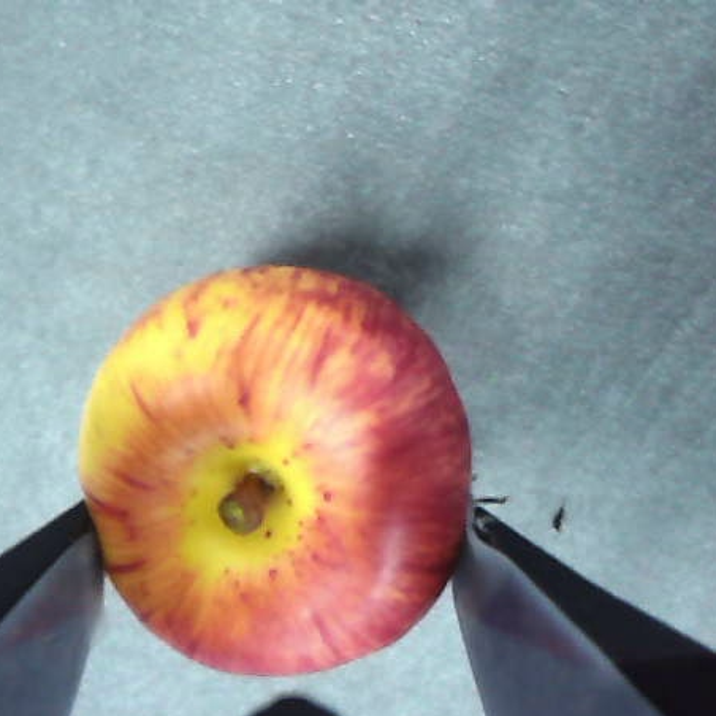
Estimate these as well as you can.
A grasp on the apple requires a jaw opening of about 6 cm.
